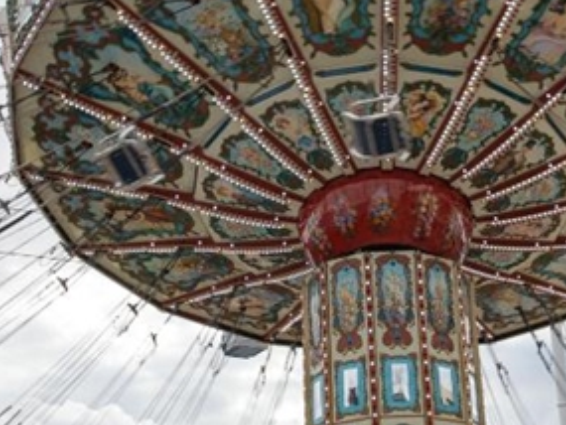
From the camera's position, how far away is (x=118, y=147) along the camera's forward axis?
10.7 metres

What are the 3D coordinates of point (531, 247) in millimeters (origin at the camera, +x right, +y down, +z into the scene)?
(3540, 494, 14809)

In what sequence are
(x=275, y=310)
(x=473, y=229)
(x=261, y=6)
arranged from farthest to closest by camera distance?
(x=275, y=310), (x=473, y=229), (x=261, y=6)

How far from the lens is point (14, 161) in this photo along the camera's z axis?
13.5 meters

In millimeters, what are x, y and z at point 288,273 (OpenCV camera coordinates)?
(98, 887, 15480)

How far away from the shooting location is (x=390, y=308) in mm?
12265

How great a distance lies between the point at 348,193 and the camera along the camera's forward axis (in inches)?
511

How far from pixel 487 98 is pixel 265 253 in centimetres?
424

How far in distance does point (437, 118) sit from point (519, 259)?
12.6 ft

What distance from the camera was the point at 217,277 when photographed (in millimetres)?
16271

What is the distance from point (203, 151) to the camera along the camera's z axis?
1309 cm

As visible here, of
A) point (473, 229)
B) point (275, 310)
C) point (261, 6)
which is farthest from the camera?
point (275, 310)

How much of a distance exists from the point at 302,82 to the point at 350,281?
2.50 meters

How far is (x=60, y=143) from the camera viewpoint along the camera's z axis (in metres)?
13.3

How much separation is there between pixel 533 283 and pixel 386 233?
4.33 m

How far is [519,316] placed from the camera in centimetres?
1732

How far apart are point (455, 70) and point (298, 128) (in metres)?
2.07

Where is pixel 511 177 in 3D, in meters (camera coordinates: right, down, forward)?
(2.92, -0.45, 13.31)

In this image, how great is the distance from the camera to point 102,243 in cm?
1520

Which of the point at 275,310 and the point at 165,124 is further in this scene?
the point at 275,310

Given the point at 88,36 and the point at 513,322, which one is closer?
the point at 88,36

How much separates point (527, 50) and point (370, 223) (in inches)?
110

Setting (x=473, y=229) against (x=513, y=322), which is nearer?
(x=473, y=229)
